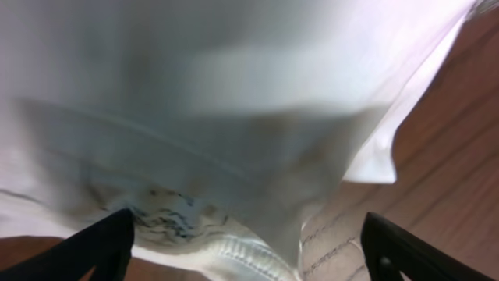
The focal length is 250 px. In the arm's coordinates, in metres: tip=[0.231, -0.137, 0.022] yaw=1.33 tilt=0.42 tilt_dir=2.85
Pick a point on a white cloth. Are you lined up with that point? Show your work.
White cloth: at (198, 110)
Where the gripper would land: (245, 205)
Offset right in the picture ≈ -0.023 m
Offset up in the picture ≈ 0.049 m
Picture right, in the arm's axes = (cos(yaw), sin(yaw)) = (cos(1.33), sin(1.33)) = (0.238, 0.971)
Picture up, in the arm's axes = (-sin(yaw), cos(yaw)) = (-0.971, 0.238)
Move = offset right * picture right + offset up * picture up = -0.023 * (0.238, 0.971) + 0.049 * (-0.971, 0.238) = (-0.053, -0.011) m
Goal = tip + move = (0.231, -0.137) + (-0.053, -0.011) = (0.178, -0.148) m
Length of the move = sqrt((-0.053)^2 + (-0.011)^2) = 0.054 m
Lined up (within 0.02 m)? 0.054 >= 0.02, so no
